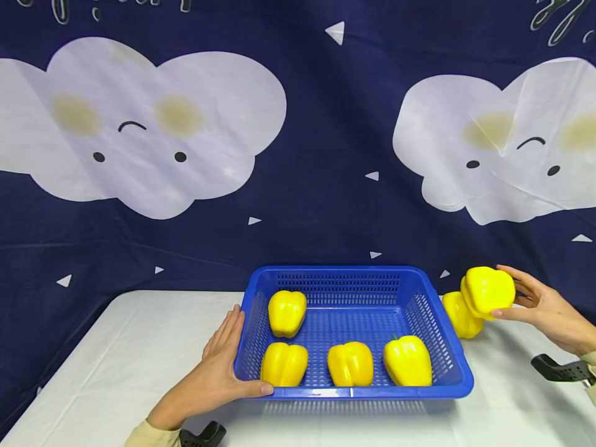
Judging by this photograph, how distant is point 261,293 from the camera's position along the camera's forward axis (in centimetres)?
57.2

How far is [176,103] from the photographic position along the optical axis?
16.41 inches

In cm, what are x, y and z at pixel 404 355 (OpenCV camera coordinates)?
(17.2, 23.7, 46.1)

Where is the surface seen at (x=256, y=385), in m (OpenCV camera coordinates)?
(-0.053, 0.232, 0.379)

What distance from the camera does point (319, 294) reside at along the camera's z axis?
0.619 m

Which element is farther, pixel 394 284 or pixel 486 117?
pixel 394 284

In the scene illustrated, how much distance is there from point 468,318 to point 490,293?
106mm

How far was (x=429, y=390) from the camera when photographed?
38.0cm

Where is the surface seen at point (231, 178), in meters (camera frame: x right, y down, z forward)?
(-0.108, -0.080, 0.483)

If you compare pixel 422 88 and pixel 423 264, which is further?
pixel 423 264

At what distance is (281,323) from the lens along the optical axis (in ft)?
1.765

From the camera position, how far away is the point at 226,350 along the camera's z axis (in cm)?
42.7

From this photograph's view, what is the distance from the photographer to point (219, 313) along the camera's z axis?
0.641m

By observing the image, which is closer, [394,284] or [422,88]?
[422,88]

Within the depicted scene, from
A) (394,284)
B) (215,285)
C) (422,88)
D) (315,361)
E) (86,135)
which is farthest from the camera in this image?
(215,285)

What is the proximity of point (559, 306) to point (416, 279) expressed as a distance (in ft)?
0.725

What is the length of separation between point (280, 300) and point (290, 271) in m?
0.068

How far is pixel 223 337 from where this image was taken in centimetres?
45.5

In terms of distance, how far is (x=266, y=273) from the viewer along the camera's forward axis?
0.580 m

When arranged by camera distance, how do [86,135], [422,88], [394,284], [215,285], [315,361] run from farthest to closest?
1. [215,285]
2. [394,284]
3. [315,361]
4. [86,135]
5. [422,88]

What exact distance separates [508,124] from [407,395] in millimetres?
435

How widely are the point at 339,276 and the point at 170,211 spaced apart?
35.1 centimetres

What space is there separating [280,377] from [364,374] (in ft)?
0.428
